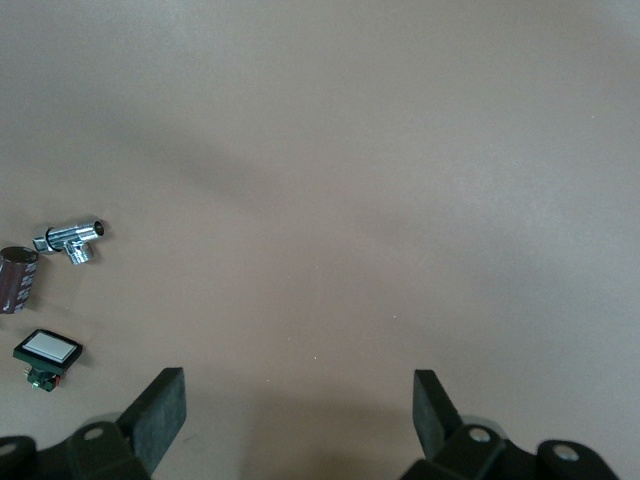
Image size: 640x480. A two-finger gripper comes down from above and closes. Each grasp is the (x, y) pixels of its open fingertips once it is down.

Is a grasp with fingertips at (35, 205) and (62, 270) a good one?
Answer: Yes

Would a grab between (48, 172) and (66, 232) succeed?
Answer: No

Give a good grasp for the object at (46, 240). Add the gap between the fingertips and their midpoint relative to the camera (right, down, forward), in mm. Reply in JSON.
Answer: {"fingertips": [[67, 213], [89, 269]], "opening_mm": 58, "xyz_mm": [-236, -2, 372]}

